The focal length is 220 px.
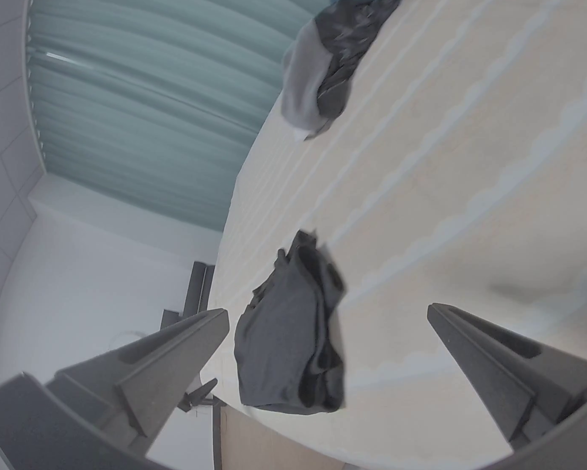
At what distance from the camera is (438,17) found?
144mm

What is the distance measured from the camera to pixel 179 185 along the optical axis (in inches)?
86.06

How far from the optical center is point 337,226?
25.7 centimetres

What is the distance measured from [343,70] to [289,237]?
1.021 feet

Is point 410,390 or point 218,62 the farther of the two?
point 218,62

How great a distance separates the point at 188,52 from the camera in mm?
1134

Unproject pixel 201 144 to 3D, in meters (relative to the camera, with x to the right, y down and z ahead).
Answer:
(-0.833, -0.770, 1.777)

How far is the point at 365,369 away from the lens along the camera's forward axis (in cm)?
16.5

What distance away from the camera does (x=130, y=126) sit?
1.58 meters

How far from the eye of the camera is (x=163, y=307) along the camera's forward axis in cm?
241.0

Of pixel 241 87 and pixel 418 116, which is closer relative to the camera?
pixel 418 116

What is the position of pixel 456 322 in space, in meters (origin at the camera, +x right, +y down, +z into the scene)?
(0.058, 0.034, 0.066)

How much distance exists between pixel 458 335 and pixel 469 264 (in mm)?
70

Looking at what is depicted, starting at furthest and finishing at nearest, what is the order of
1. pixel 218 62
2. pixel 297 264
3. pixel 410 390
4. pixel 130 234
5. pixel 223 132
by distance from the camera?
1. pixel 130 234
2. pixel 223 132
3. pixel 218 62
4. pixel 297 264
5. pixel 410 390

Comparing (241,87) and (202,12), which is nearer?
(202,12)

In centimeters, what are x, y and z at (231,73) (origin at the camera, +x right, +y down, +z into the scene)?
(-47.1, -110.7, 128.2)

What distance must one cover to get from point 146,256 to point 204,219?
86.2 centimetres

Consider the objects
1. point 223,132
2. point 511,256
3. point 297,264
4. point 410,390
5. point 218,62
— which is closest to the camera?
point 511,256

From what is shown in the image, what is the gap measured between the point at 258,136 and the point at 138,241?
2.06 m

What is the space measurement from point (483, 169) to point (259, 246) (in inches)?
19.19

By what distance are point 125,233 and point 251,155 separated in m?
2.07

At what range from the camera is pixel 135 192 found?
2.27m

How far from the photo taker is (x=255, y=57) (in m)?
1.19
